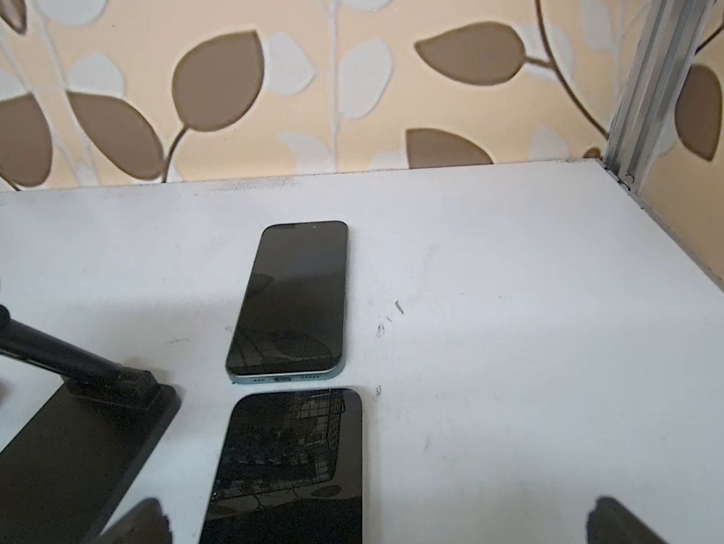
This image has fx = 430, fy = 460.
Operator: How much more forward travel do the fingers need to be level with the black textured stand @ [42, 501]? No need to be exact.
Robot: 7 cm
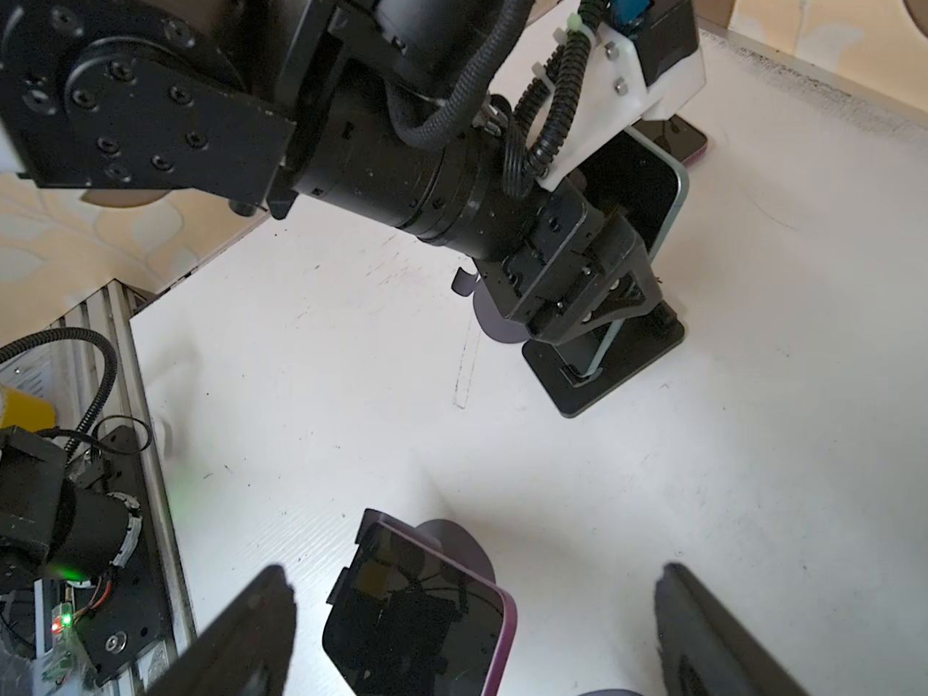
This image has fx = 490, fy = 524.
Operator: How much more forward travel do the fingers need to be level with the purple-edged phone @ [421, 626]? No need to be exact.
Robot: 8 cm
